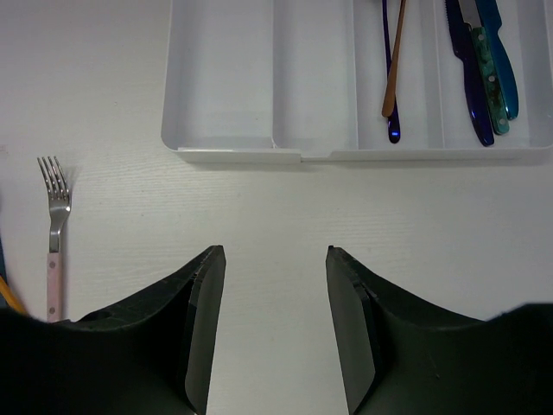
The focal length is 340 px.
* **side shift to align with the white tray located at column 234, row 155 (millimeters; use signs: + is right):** -38
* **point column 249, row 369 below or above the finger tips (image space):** below
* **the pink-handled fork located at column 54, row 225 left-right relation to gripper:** left
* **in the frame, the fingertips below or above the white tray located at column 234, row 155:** below
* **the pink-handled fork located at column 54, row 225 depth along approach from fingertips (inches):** 5.3
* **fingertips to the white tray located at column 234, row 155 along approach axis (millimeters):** 167
